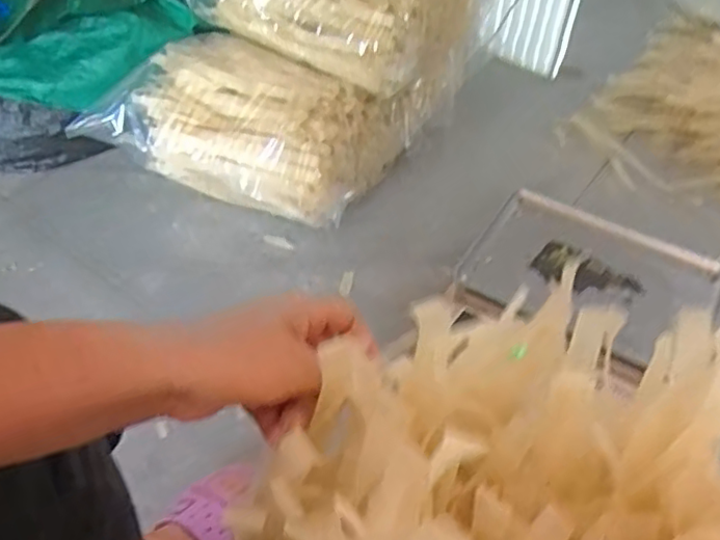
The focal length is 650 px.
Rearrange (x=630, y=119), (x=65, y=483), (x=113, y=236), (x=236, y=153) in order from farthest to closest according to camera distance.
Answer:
(x=630, y=119), (x=113, y=236), (x=236, y=153), (x=65, y=483)

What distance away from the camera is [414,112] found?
1200 mm

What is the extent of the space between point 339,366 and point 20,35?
97.0 centimetres

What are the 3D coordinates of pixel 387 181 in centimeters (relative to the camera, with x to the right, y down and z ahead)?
(5.0, -16.5, 120.5)

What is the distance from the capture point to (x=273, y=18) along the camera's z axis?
1.008 metres

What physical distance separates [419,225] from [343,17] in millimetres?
384

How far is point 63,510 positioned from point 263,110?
715mm

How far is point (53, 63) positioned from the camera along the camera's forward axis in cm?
113.2

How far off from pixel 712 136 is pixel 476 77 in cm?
48.7

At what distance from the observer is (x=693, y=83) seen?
4.545 feet

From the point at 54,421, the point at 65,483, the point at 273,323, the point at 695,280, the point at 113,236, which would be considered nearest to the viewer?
the point at 54,421

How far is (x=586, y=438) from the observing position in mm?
364

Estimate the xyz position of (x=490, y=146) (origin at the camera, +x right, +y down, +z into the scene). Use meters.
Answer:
(0.235, -0.221, 1.166)

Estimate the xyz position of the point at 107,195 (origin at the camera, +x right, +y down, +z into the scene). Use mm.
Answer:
(-467, -137, 1199)

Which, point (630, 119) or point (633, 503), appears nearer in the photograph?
point (633, 503)

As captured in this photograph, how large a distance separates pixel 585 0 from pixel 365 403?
2.071m

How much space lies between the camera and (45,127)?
45.14 inches

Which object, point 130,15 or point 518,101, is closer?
point 130,15

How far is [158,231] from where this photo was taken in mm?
1148

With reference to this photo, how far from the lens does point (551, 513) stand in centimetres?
32.3

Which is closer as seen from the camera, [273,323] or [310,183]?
[273,323]

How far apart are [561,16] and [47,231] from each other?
1.554 meters

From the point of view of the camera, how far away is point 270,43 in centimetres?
104.5
